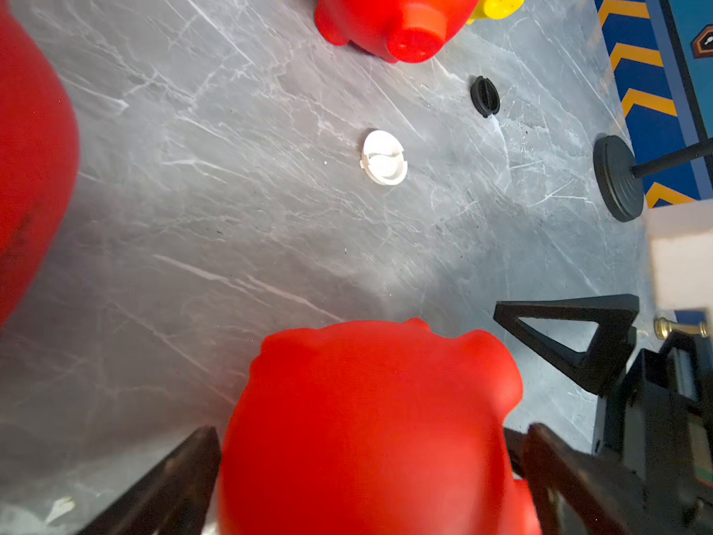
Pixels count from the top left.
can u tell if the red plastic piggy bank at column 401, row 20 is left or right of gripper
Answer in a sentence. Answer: Compared with the jaws, the red plastic piggy bank at column 401, row 20 is off to the right.
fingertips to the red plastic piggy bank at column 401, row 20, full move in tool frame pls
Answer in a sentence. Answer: Move the gripper 1.5 centimetres right, 12.0 centimetres up and 14.6 centimetres forward.
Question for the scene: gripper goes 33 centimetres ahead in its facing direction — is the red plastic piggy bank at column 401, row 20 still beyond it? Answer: No
